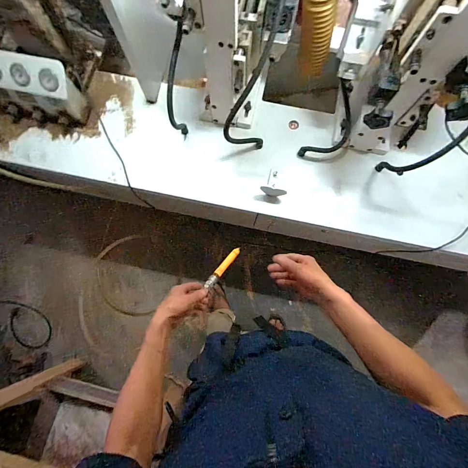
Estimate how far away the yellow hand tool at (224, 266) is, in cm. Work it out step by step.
Opposite edges: (240, 248), (205, 288)
Actual size parallel to the image plane ≈ 14.7 cm
Size in pixels = √((240 − 205)² + (288 − 248)²) = 53 px
Focal length ≈ 280 px
Distance from the camera = focal length × actual size / size in pixels = 280 × 14.7 / 53 = 77.7 cm
